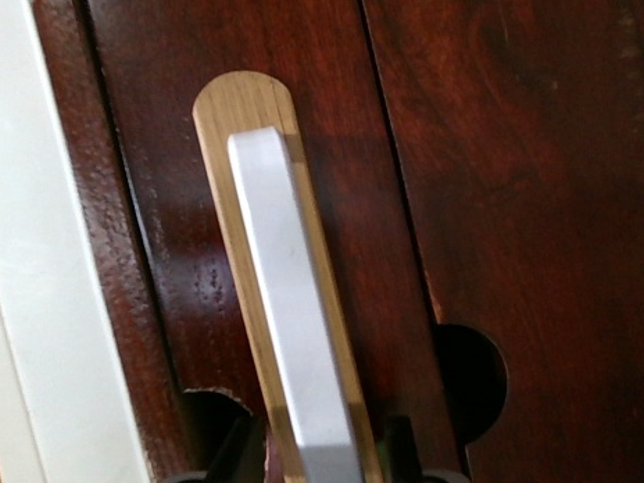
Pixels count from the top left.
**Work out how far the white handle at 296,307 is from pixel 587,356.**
106 millimetres

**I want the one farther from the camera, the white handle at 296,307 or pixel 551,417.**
pixel 551,417

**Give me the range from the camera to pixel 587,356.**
175 millimetres

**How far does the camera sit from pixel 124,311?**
161 millimetres

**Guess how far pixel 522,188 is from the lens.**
171 millimetres

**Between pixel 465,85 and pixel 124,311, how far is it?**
125 millimetres

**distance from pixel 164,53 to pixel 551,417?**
168 millimetres

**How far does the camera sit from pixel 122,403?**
162 millimetres

